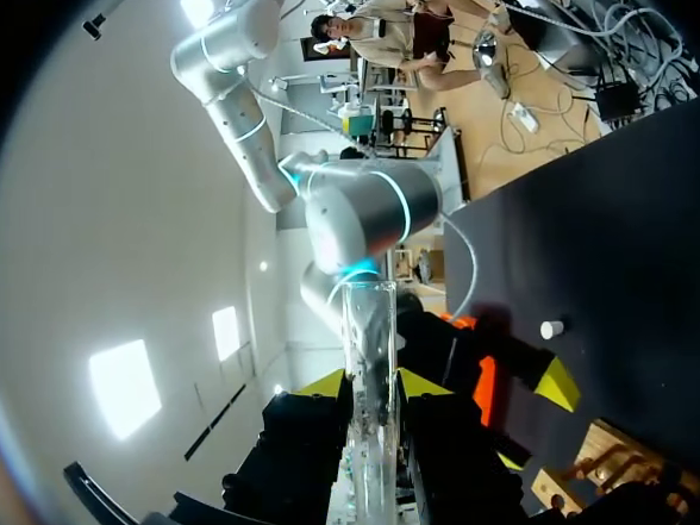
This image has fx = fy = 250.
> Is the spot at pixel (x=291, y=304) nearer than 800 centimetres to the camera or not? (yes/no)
yes
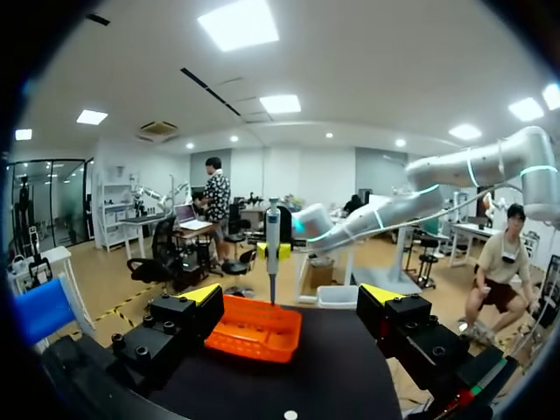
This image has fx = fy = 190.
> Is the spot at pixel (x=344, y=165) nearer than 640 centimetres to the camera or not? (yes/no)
yes
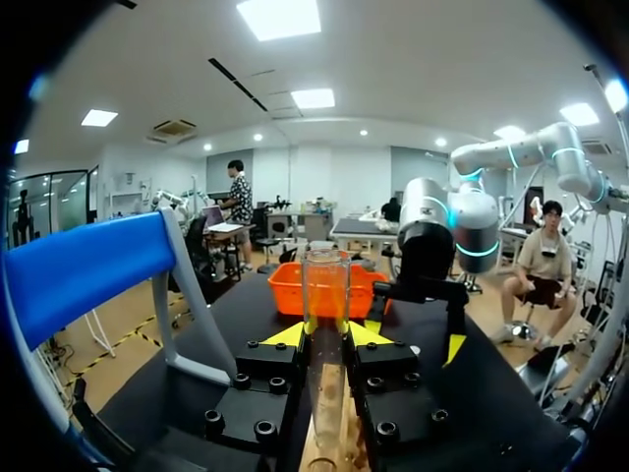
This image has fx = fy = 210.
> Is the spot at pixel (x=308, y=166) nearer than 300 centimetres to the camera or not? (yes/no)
no
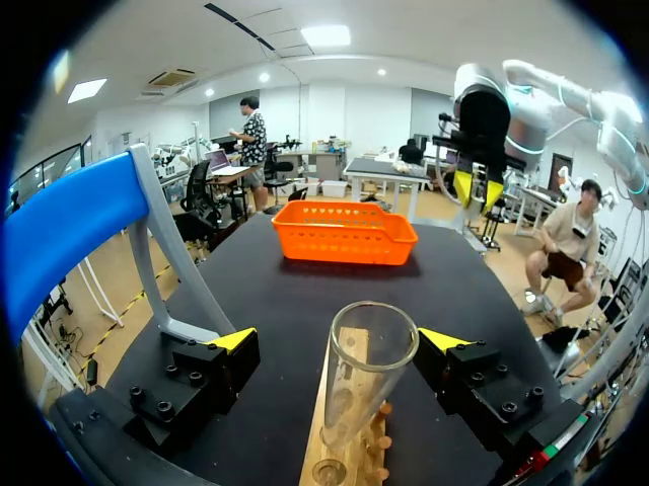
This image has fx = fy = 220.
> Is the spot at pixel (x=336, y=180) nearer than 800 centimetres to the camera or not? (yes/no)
yes
